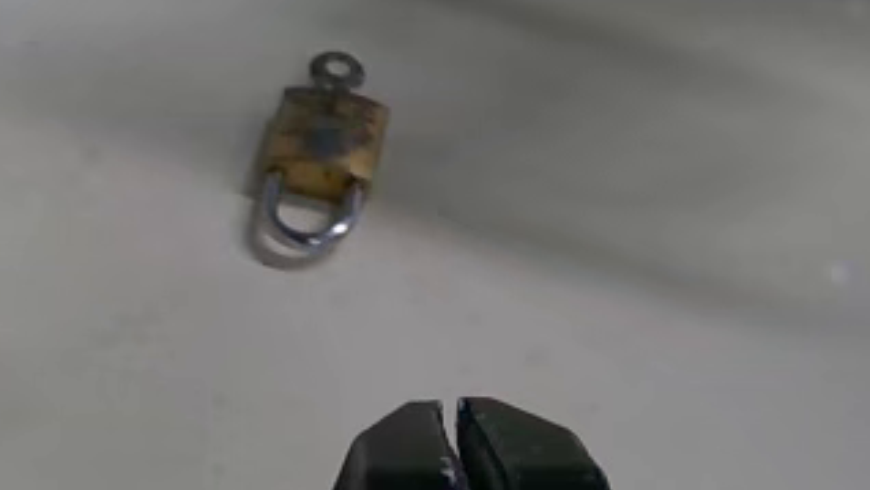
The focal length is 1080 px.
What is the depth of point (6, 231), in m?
0.21
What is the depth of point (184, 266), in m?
0.21
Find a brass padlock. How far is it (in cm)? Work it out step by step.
Location: (324, 143)
Edges: (270, 133), (376, 168)
Apparent size = √((376 - 270)² + (168 - 133)²) = 112 px
Actual size ≈ 2.3 cm
Distance = focal length · actual size / apparent size = 1080 · 2.3 / 112 = 22.2 cm
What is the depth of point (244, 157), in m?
0.23
